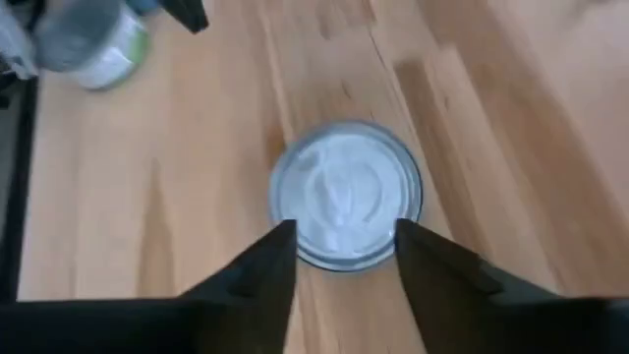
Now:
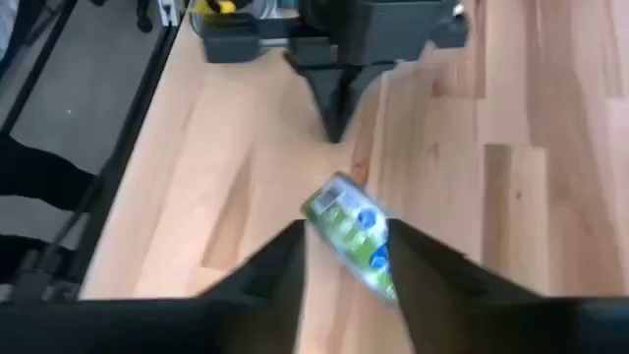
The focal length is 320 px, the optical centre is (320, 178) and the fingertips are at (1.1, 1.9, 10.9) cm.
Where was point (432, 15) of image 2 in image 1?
out of view
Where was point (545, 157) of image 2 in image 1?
[458, 53]
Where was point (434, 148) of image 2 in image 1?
[344, 91]
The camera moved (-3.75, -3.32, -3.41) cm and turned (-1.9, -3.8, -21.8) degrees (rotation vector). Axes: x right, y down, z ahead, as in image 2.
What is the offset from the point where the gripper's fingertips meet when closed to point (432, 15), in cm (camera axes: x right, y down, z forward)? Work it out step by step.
Match in image 1: out of view, so can't triangulate
Depth by eye ≈ 15.3 cm
Right of the camera = (x - centre x) × depth / focal length = (432 - 320) × 15.3 / 320 = 5.4 cm
Down from the camera = (y - centre y) × depth / focal length = (15 - 178) × 15.3 / 320 = -7.8 cm
From the fingertips = (right, down, depth) - fingertips = (5.4, -7.8, 15.3) - (1.1, 1.9, 10.9) = (4.3, -9.7, 4.4) cm
Between the fingers? no
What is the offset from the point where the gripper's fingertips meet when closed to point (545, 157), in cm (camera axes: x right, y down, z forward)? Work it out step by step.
Match in image 1: (458, 53)
Lens distortion: small
Without the rotation = (458, 53) rotated by (1.9, 3.8, 21.8) degrees = (526, 104)
Shift in y = 104 - 157 = -53 px
Pixels from centre = 104 - 178 = -74 px
Depth = (focal length × move down - pixels from centre × move ahead) / shift = (320 × (-3.32) - (-74) × (-3.41)) / (-53) = (-1062.4 - 252.34) / (-53) = -1314.74 / (-53) = 24.8 cm
Right of the camera ≈ 17.7 cm
Down from the camera ≈ -1.6 cm
From the fingertips = (right, down, depth) - fingertips = (17.7, -1.6, 24.8) - (1.1, 1.9, 10.9) = (16.6, -3.5, 13.9) cm
Between the fingers? no
